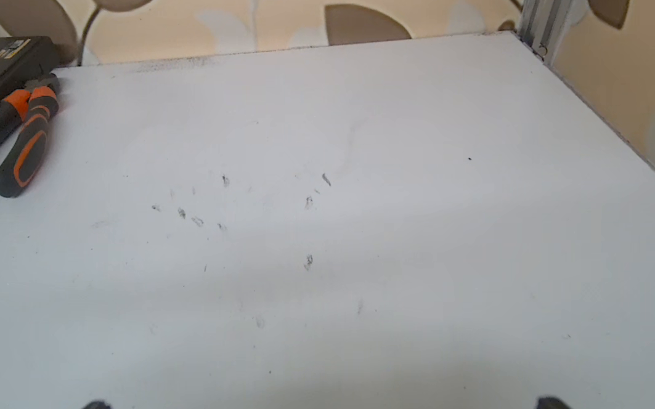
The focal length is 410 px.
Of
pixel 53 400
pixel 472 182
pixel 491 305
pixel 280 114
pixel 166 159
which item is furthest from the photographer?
pixel 280 114

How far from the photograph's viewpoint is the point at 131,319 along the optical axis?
0.733 ft

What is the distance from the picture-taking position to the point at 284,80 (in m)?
0.408

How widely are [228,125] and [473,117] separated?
20.9 cm

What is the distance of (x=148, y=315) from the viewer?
0.226 meters

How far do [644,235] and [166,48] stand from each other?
0.448 m

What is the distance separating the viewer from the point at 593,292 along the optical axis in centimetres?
23.4

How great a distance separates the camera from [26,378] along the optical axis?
20.1 centimetres

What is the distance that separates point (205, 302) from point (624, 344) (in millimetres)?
216

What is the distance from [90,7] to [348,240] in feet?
1.179

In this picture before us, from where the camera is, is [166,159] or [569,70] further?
[569,70]

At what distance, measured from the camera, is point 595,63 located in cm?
38.6

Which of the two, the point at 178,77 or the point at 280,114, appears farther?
the point at 178,77

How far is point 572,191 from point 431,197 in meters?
0.097

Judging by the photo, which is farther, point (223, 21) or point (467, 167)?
point (223, 21)

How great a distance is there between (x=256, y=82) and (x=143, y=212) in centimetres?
18.2

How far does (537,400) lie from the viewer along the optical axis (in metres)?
0.193

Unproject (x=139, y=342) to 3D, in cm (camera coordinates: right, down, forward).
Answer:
(-9.8, 6.6, 21.4)

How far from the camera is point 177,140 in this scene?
0.338 meters

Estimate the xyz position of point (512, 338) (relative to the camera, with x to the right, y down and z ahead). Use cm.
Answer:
(9.3, 6.3, 21.4)

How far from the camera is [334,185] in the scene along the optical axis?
0.297 m

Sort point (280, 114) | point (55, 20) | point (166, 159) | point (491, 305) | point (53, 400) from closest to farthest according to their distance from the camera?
point (53, 400) → point (491, 305) → point (166, 159) → point (280, 114) → point (55, 20)

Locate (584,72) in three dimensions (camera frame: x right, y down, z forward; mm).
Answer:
(246, -119, 402)
